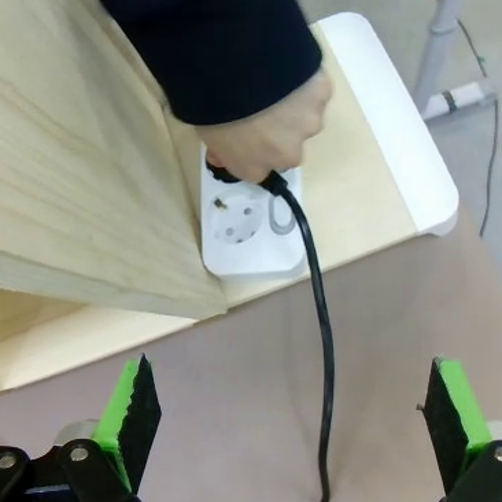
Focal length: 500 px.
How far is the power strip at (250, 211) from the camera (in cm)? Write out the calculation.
True span ≈ 6.1 cm
Endpoints: (200, 213), (289, 211)
Span in the image = √((289 − 200)² + (213 − 211)²) = 89 px
Distance from the camera = focal length × true span / span in the image = 500 × 6.1 / 89 = 34.3 cm
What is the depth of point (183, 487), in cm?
38.3
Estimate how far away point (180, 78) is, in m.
0.229
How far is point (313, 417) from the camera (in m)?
0.384
